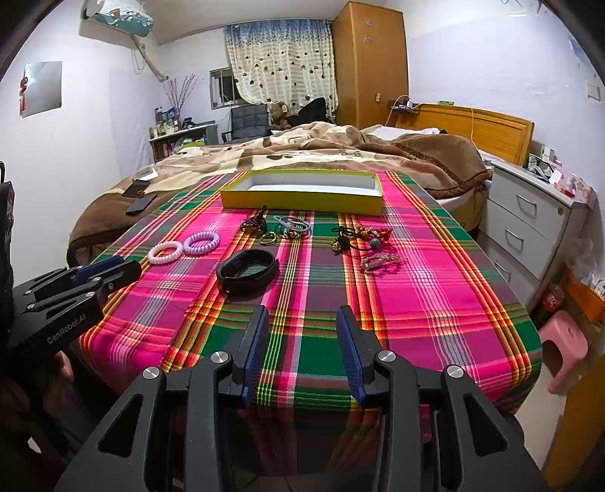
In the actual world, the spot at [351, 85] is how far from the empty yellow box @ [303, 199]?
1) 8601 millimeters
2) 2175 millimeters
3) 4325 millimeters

2

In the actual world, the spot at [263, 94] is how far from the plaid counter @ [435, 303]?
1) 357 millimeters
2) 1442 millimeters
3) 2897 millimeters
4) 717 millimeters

3

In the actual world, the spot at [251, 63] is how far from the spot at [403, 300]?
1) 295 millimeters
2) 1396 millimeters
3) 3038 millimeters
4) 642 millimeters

3

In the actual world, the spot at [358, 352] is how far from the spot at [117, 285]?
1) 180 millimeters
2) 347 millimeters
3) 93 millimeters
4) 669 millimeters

1

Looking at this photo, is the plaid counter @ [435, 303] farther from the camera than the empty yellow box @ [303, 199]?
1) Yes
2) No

2

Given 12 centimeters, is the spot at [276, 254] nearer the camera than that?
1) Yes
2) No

2

